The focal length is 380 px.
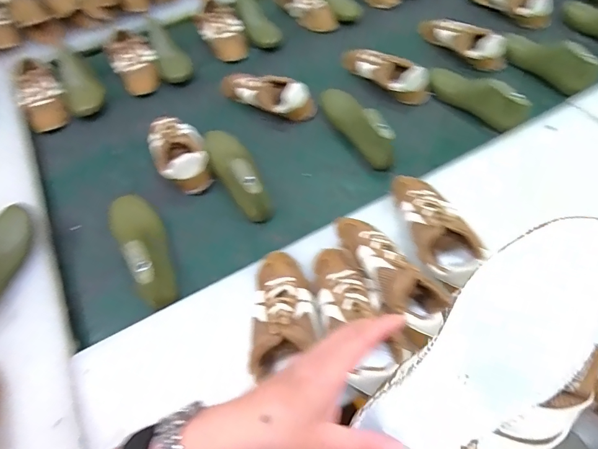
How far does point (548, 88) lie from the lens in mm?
916

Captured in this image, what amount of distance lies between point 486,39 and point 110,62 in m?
0.925

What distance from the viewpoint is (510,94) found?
0.755m

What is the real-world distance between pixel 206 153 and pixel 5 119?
49.7cm

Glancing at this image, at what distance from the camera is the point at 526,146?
730 millimetres

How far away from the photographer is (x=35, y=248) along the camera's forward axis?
25.26 inches

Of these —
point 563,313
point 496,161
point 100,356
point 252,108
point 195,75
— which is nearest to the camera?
point 563,313

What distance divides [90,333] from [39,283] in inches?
4.65

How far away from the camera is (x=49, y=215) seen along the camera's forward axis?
28.76 inches

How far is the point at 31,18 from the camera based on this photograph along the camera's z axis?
102.1 centimetres

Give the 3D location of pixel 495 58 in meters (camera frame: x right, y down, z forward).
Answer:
(0.465, -0.393, 0.902)

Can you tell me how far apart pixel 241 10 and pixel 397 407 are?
42.54 inches

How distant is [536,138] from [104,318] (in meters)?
0.845

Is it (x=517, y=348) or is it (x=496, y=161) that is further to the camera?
(x=496, y=161)

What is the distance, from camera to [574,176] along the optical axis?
27.27 inches

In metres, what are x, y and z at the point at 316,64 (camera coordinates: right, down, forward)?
(0.047, -0.437, 1.037)

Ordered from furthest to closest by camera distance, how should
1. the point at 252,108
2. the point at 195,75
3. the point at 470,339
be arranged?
the point at 195,75, the point at 252,108, the point at 470,339

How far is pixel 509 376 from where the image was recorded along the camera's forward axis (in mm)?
244

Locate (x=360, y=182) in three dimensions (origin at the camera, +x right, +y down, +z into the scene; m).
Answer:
(0.129, -0.087, 0.792)

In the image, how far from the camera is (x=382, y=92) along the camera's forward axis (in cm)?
92.7

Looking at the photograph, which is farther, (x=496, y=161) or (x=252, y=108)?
(x=252, y=108)

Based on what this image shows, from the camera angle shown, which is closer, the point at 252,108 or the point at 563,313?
the point at 563,313

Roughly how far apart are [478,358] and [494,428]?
0.139ft
